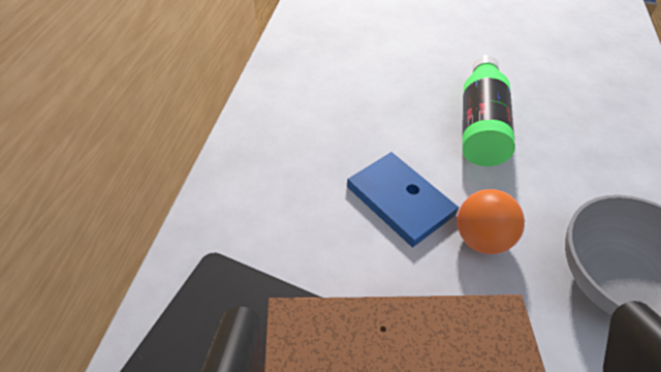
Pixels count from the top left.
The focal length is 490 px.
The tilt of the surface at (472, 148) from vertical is 0°.
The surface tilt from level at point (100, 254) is 90°.
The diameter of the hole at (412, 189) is 0.013 meters.
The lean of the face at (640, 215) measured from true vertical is 20°.
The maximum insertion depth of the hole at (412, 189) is 0.010 meters.
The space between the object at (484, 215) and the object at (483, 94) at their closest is 0.066 meters.
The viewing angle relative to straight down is 40°.
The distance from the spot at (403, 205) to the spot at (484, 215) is 0.081 meters.
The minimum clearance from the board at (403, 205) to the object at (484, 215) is 0.009 meters.
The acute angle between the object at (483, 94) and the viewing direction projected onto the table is 9°.
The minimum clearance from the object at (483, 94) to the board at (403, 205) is 0.054 meters.
